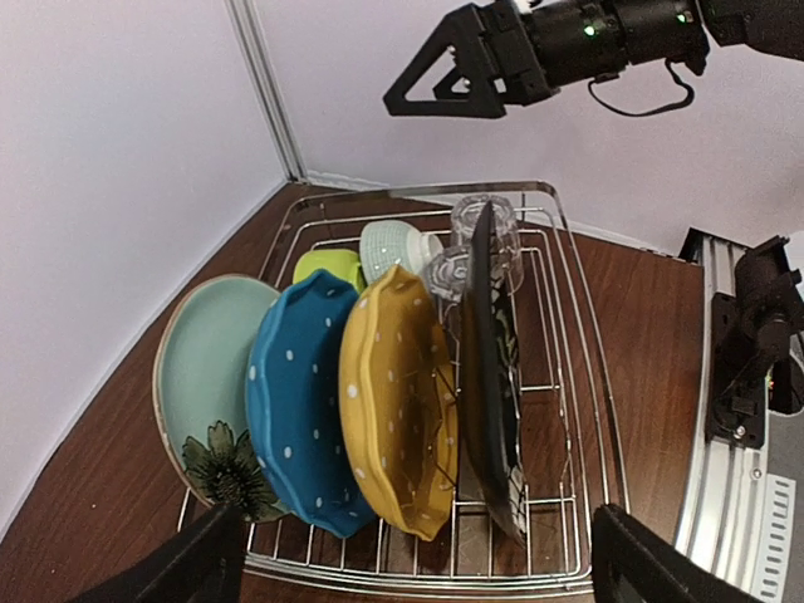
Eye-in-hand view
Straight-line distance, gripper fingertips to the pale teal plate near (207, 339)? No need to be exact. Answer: 25cm
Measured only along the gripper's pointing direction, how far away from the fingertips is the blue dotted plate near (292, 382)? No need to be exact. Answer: 16cm
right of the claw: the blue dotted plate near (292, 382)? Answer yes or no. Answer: no
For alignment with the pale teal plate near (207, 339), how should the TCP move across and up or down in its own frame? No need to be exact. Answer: 15cm left, 5cm down
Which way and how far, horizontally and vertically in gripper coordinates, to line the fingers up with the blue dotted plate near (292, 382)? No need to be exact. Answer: 8cm left, 6cm down
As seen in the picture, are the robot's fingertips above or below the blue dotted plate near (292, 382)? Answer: below
